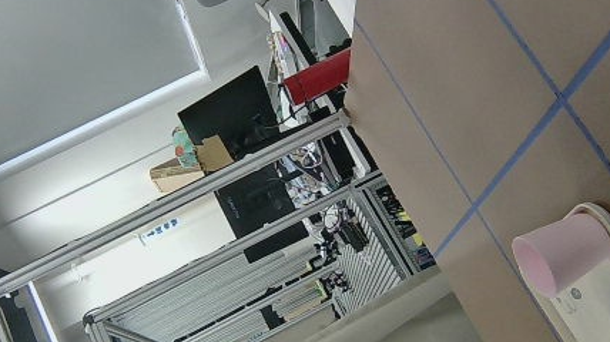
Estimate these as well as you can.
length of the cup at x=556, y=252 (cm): 10
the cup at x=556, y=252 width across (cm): 6
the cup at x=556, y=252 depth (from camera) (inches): 27
